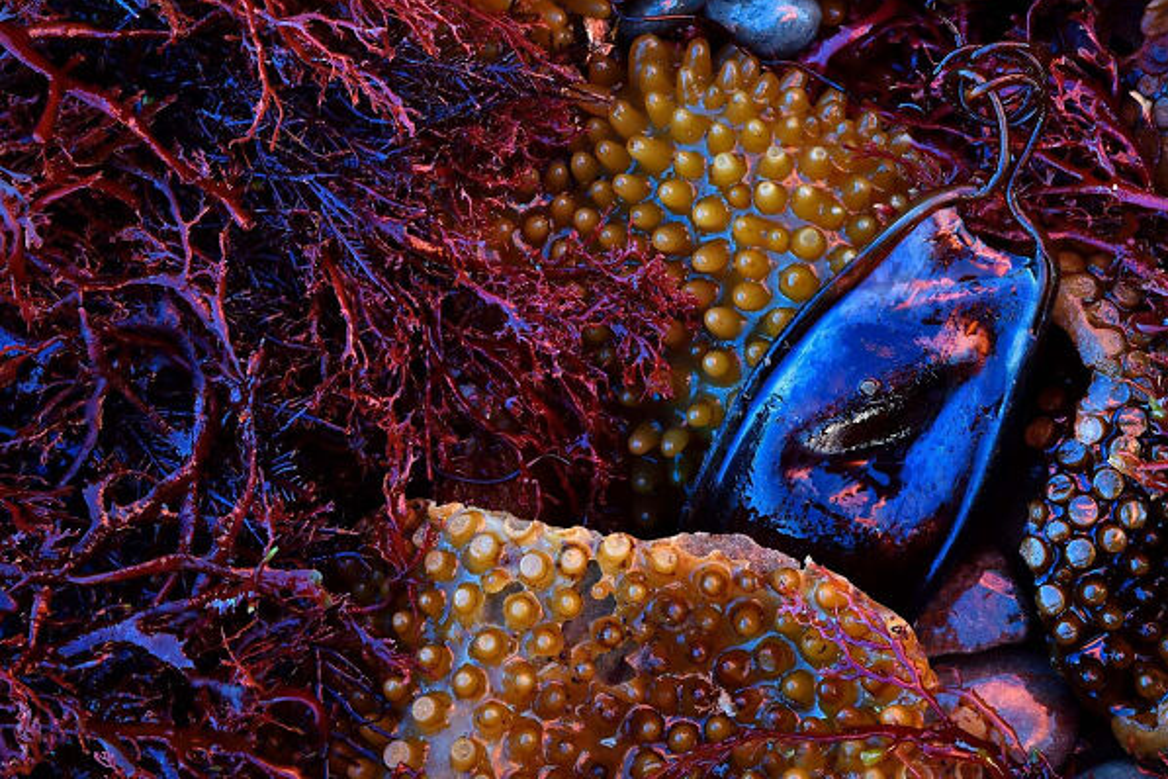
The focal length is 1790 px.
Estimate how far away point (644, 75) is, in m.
0.240
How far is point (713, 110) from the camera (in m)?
0.238
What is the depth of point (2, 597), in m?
0.195
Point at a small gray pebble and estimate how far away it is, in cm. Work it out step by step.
Location: (767, 16)
Edge pixels: (709, 6), (816, 26)
Size in pixels = sqrt((816 - 709)**2 + (26 - 6)**2) = 109 px
Physical size ~ 1.5 cm
Distance = focal length * physical size / size in pixels = 1790 * 1.5 / 109 = 24.6 cm
